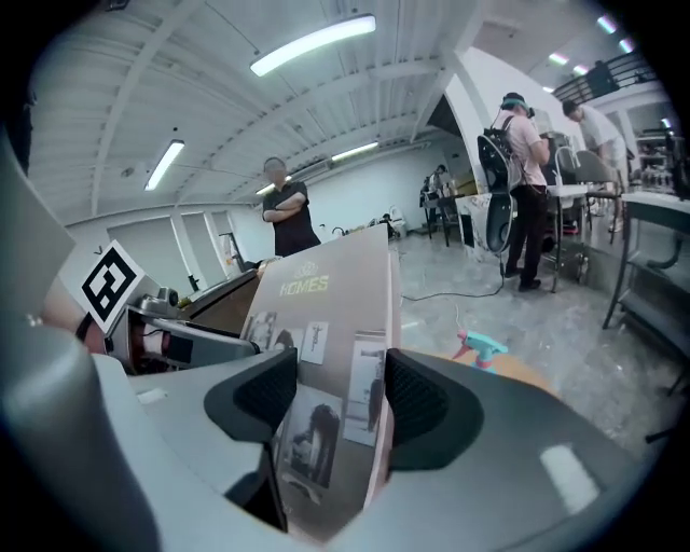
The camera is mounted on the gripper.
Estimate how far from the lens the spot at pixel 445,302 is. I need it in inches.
From where the picture was taken, the spot at pixel 445,302 is about 50.6 in away.
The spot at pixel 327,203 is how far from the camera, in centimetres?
Measured from the camera, the spot at pixel 327,203 is 501.5 cm away.
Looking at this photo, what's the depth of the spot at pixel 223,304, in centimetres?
The spot at pixel 223,304 lies at roughly 104.2 cm from the camera.
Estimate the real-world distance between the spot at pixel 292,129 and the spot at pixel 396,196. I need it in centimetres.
The distance from the spot at pixel 292,129 to the spot at pixel 396,196 is 339.9 cm.
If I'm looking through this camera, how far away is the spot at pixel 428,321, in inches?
The spot at pixel 428,321 is at a depth of 45.4 in.
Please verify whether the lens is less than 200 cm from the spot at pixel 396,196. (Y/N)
N
